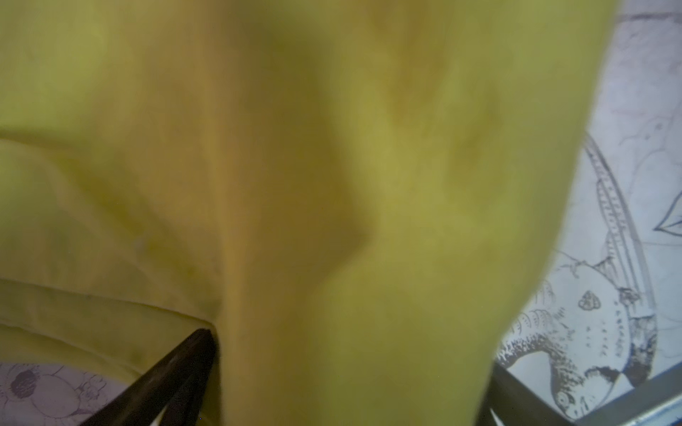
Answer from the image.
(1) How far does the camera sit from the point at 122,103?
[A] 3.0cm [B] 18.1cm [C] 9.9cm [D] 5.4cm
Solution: C
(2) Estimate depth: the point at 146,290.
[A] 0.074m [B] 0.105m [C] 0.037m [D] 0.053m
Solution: B
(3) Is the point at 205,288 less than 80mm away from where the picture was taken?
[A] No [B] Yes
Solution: A
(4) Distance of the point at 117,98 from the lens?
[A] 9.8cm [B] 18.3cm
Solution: A
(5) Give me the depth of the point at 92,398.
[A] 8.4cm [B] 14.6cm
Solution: B
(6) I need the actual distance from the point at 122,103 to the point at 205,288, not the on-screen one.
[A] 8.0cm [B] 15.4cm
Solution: A
